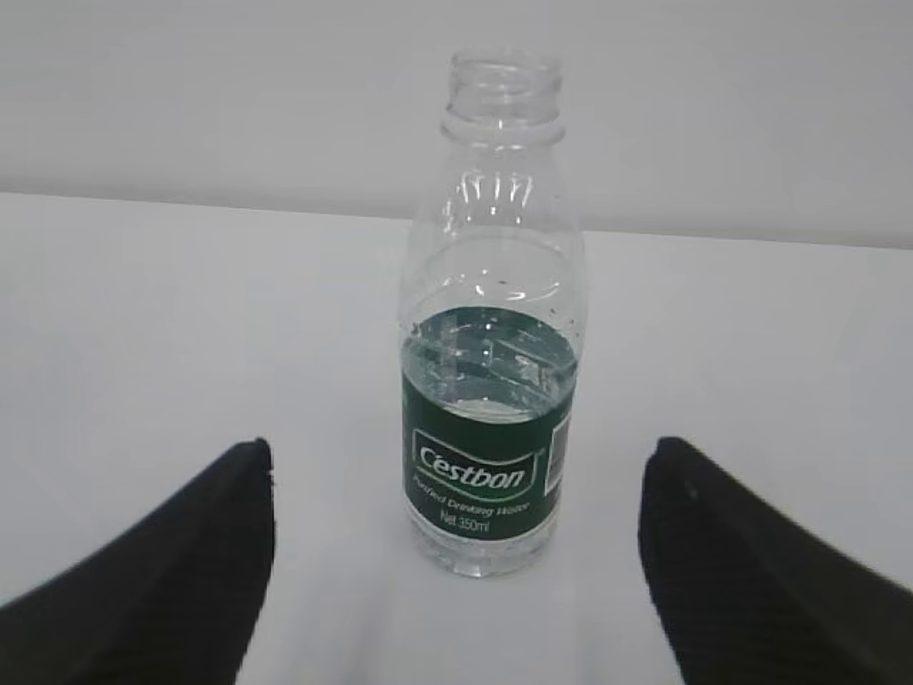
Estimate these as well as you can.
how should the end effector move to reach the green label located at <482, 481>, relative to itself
Right 1.1cm / down 6.5cm / forward 7.8cm
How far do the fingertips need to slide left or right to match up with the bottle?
Right 1.3cm
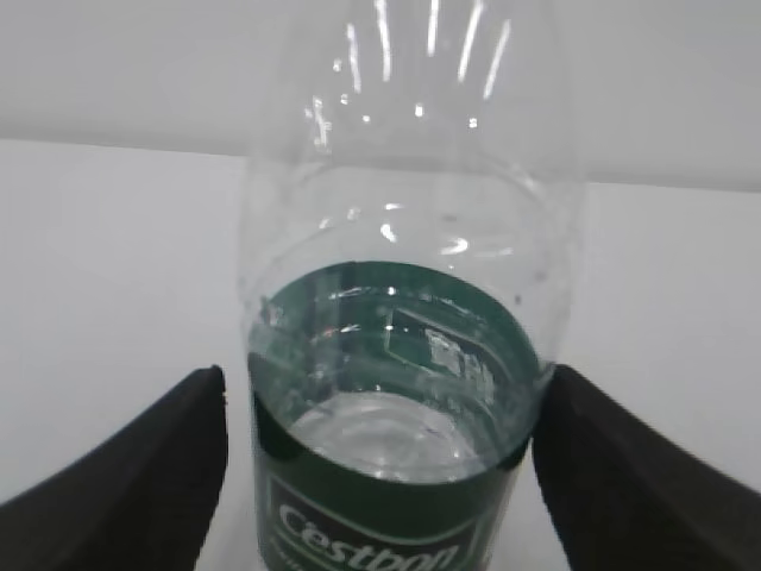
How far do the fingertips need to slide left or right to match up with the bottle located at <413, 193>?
Right 2.5cm
